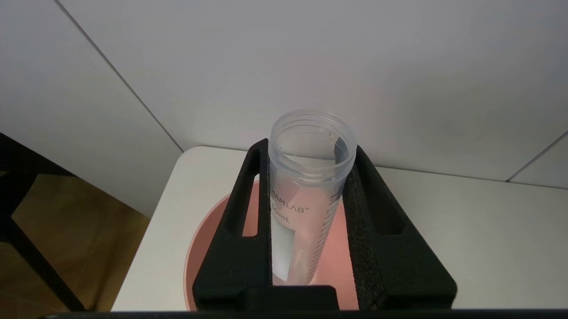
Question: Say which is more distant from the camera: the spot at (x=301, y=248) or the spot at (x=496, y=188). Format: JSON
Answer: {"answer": "spot at (x=496, y=188)"}

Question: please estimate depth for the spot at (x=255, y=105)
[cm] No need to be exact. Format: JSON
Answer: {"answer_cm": 29}

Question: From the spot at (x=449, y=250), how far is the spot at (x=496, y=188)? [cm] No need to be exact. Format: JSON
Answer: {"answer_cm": 9}

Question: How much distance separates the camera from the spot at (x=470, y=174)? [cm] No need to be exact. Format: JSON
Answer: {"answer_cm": 31}

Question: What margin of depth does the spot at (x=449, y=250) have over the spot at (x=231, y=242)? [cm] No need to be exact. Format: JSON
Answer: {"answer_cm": 21}

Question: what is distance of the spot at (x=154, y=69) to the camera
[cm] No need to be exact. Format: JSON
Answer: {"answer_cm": 27}

